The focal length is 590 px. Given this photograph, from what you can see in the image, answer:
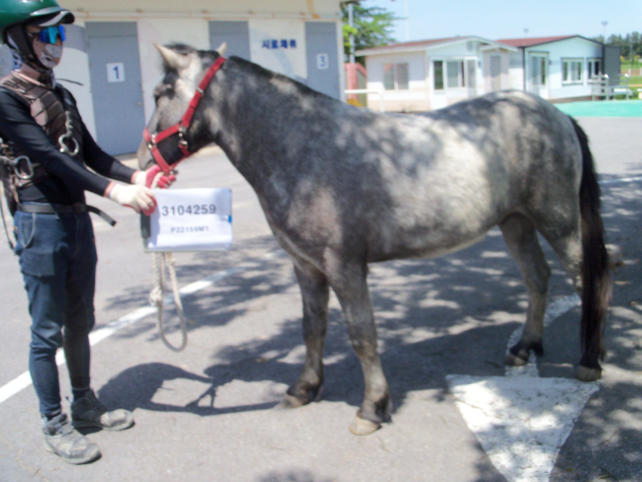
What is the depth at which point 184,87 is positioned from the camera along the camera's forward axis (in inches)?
121

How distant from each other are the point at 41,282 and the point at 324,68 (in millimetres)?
18886

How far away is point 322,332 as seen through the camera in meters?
3.59

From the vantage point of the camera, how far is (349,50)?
125ft

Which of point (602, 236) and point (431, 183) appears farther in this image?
point (602, 236)

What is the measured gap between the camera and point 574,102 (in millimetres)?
35312

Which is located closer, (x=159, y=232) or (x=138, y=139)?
(x=159, y=232)

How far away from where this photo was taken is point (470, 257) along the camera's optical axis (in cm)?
653

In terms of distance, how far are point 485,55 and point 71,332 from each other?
35.8 m

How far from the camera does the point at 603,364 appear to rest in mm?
3793

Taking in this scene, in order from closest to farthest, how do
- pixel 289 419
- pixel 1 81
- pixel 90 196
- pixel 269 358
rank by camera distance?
1. pixel 1 81
2. pixel 289 419
3. pixel 269 358
4. pixel 90 196

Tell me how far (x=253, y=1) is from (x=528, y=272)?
17.1 meters

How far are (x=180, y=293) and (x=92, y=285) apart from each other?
2370mm

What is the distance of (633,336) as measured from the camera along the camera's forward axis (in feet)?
13.6

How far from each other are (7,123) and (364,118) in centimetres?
176

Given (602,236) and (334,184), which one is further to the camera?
(602,236)

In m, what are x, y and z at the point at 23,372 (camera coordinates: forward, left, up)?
(4.18, 2.11, -0.93)

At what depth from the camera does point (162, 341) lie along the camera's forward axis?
12.8 feet

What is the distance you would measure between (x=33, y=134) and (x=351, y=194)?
1547 millimetres

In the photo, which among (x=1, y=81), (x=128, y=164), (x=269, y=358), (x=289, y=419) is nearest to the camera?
(x=1, y=81)

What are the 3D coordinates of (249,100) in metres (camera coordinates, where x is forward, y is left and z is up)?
(3.12, 0.38, 0.75)

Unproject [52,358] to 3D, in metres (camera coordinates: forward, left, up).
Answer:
(3.12, 1.42, -0.62)

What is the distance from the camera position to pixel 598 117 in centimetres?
2227
